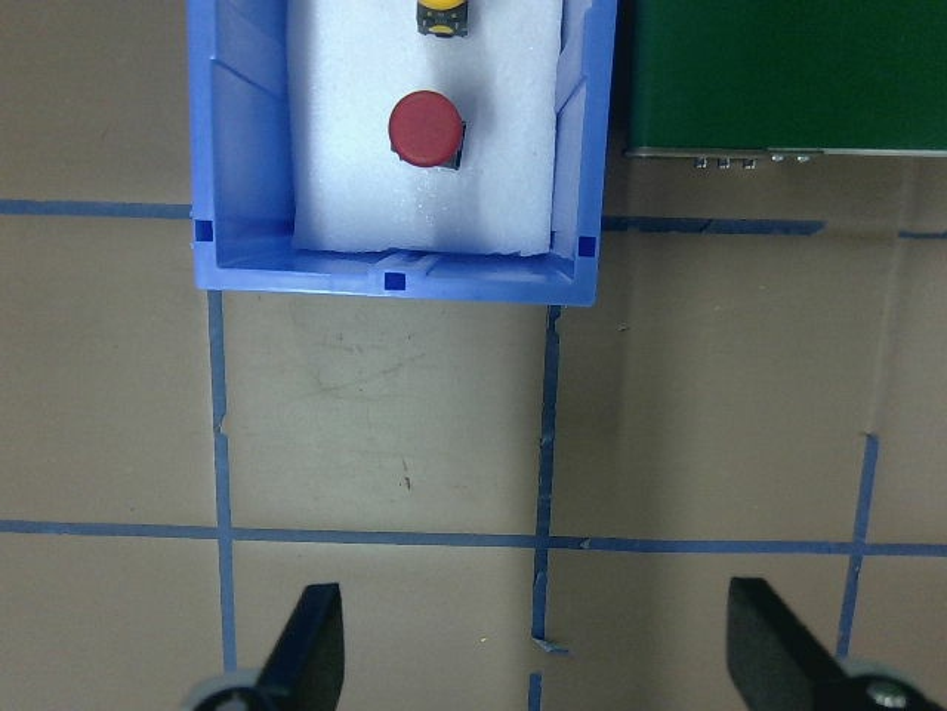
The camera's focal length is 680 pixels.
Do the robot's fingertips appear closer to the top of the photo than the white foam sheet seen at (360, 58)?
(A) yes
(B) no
B
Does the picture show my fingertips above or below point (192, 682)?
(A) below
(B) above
B
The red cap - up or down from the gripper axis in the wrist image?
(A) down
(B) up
B
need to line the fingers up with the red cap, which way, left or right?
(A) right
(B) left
B
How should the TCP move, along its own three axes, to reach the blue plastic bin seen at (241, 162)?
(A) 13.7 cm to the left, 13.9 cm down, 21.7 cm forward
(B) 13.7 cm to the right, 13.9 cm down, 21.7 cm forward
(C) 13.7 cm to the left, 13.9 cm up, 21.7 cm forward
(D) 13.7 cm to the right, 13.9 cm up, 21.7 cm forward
C
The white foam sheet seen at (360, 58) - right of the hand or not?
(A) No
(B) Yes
A
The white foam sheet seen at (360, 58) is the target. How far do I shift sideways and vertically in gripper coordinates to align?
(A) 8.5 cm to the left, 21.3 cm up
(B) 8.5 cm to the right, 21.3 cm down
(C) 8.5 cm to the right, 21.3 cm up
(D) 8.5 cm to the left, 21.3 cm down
A
